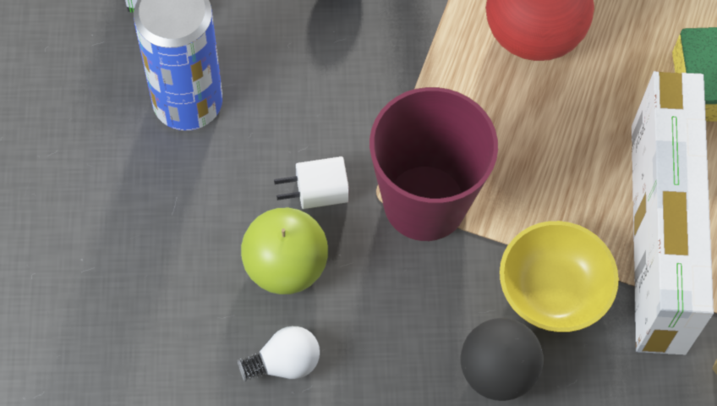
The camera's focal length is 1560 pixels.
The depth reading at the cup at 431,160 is 114.7 cm.
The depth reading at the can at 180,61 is 106.8 cm.
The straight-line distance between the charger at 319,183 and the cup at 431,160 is 8.7 cm.
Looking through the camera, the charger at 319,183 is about 112.5 cm away.
